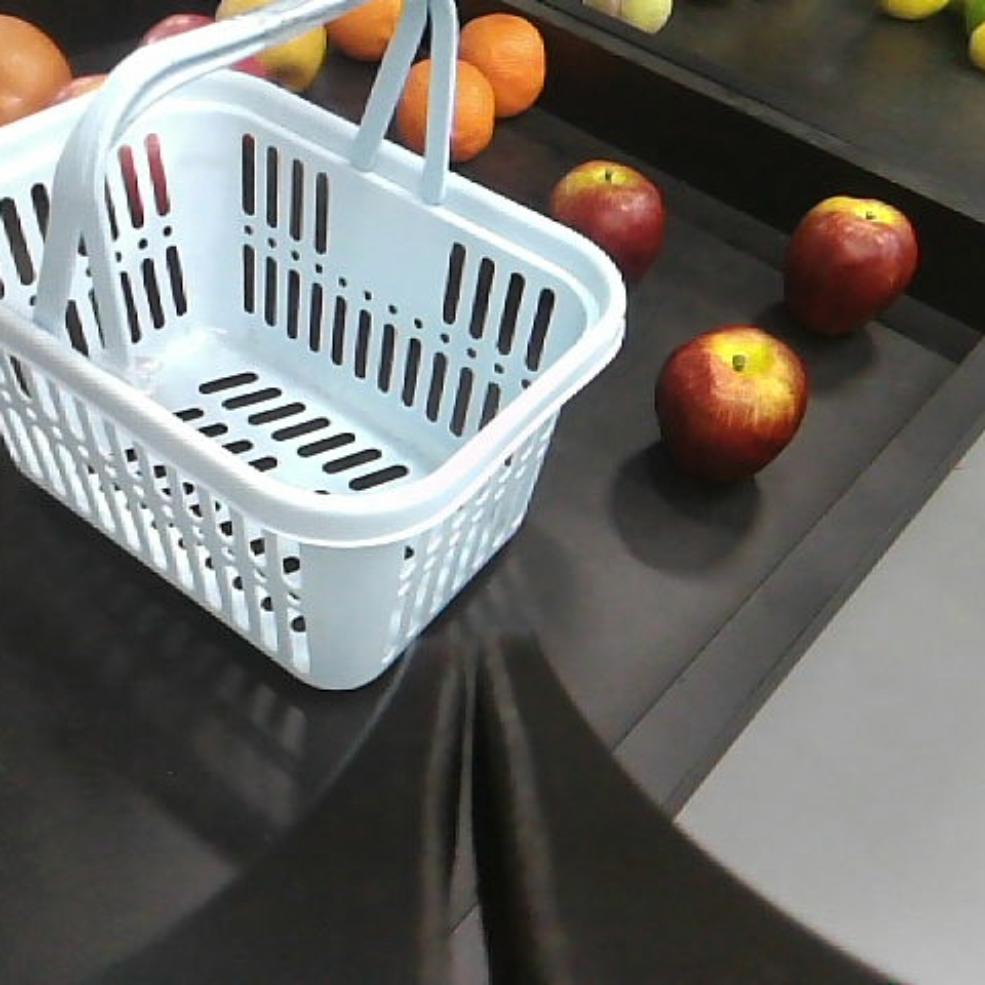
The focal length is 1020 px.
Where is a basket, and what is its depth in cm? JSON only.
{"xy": [282, 349], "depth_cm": 57.2}
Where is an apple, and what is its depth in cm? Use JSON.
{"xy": [733, 384], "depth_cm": 50.8}
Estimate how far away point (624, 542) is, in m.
0.521
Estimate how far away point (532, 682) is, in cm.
10.3
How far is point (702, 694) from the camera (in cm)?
38.6
